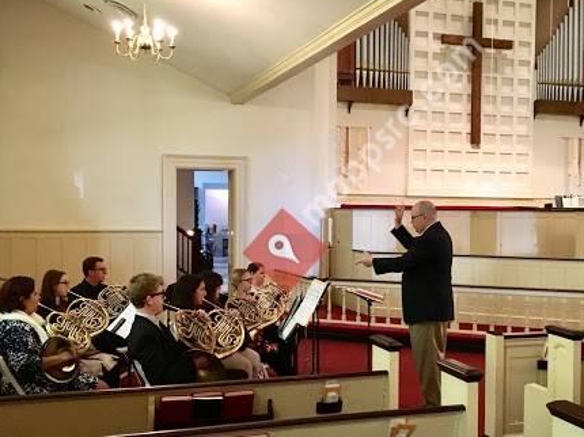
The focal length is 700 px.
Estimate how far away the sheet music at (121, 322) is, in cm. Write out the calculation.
Edges: (132, 304), (113, 334)
Real size ≈ 21.8 cm
Apparent size = √((132 - 113)² + (334 - 304)²) = 36 px
Distance from the camera = focal length · real size / apparent size = 700 · 21.8 / 36 = 423.9 cm
